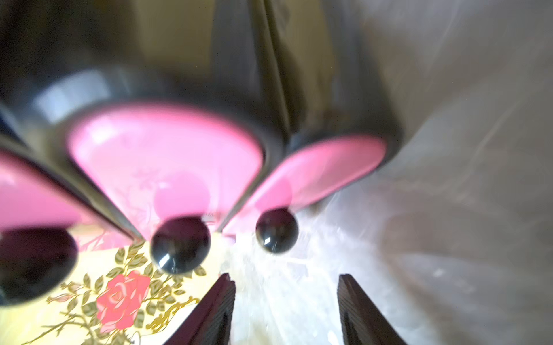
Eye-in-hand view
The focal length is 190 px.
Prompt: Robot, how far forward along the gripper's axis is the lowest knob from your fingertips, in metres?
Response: 0.037

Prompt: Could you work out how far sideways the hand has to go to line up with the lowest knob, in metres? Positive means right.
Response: -0.004

